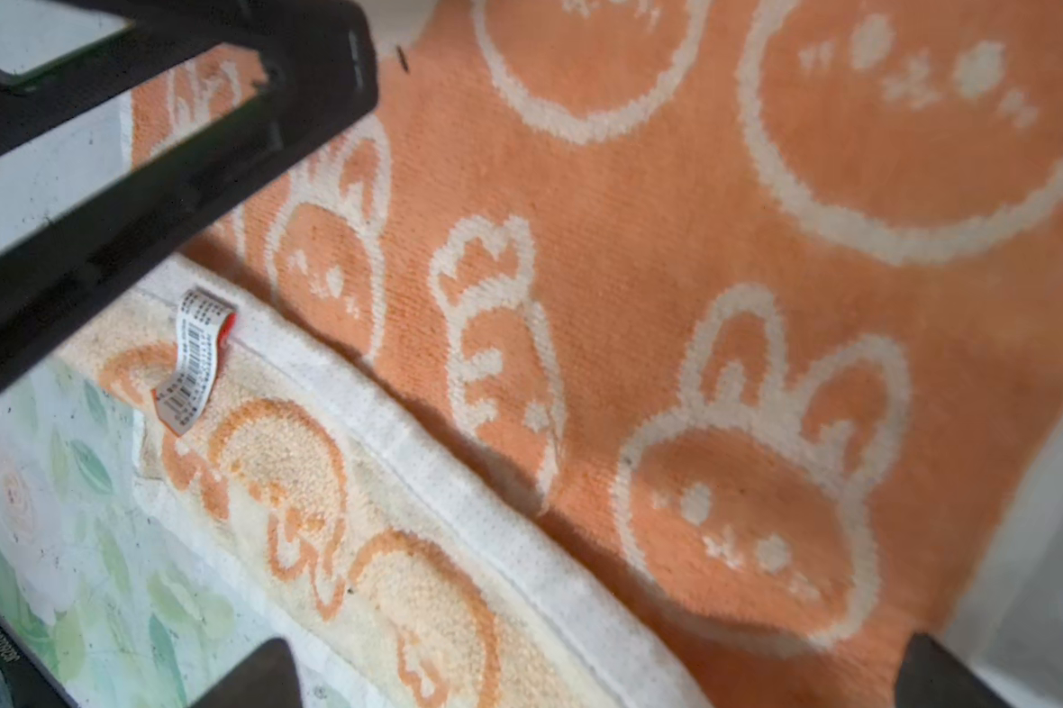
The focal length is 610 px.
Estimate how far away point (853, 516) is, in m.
0.10
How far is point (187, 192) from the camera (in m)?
0.09
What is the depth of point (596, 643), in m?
0.12
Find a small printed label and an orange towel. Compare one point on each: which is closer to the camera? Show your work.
Small printed label: at (192, 362), depth ≈ 17.6 cm
Orange towel: at (870, 202), depth ≈ 9.3 cm
Depths: 9.3 < 17.6
Closer: orange towel
